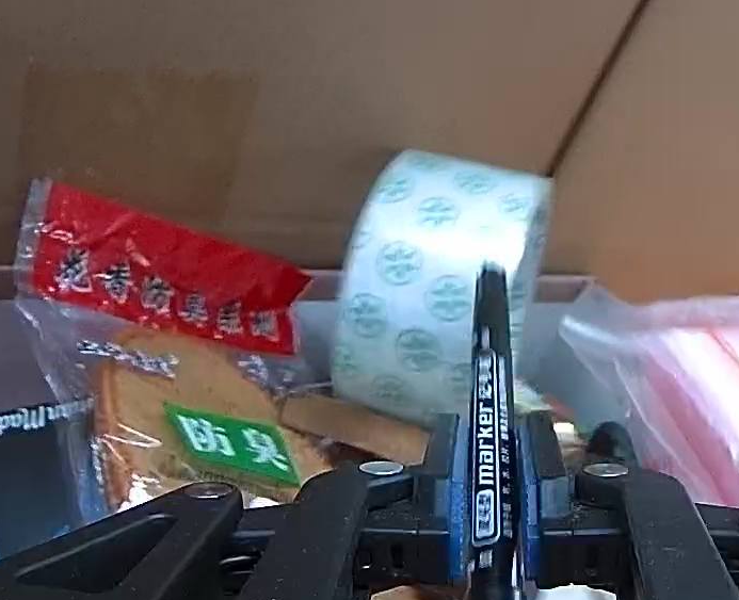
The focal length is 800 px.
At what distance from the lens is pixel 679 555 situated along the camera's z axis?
7.7 cm

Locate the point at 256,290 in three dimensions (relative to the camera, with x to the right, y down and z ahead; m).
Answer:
(-0.040, -0.003, 0.278)

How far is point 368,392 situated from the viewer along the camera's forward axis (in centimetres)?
23.1

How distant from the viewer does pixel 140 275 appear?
246 millimetres

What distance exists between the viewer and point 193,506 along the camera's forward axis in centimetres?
9.6

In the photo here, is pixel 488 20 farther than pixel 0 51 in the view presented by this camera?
Yes

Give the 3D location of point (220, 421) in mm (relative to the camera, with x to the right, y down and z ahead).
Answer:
(-42, 34, 217)

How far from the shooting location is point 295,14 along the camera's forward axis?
221 mm

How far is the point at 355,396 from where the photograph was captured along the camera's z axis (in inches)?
9.23

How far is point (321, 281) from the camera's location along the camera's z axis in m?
0.29

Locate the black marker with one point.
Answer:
(493, 439)

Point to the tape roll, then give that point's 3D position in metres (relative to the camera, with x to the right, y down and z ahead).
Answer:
[439,285], at (0.019, -0.004, 0.216)

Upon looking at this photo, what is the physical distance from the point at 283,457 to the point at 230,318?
67 mm

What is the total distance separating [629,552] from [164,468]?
13.3cm

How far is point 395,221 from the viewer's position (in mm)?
222

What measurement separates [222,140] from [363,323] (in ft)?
0.24

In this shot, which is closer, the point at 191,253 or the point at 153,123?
the point at 153,123

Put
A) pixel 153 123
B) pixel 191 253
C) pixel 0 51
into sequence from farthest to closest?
pixel 191 253
pixel 153 123
pixel 0 51

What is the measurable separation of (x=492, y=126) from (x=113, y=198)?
0.13m
